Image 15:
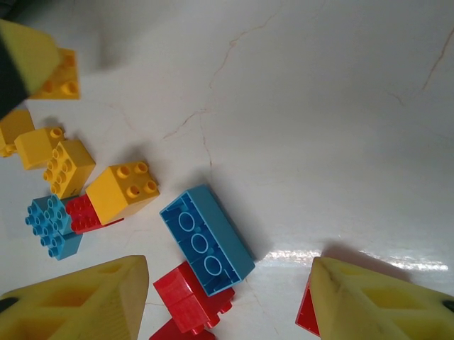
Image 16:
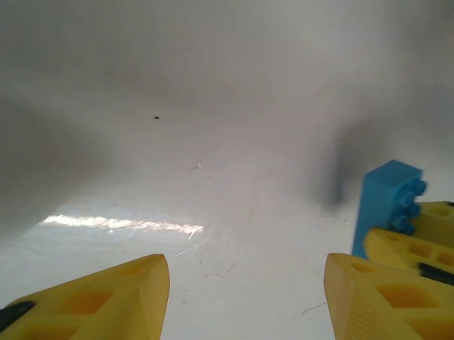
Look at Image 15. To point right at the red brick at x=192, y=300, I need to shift 23 mm left and 80 mm down.
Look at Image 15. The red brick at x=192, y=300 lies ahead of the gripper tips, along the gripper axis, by 50 mm.
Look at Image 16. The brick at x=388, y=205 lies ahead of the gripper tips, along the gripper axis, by 67 mm.
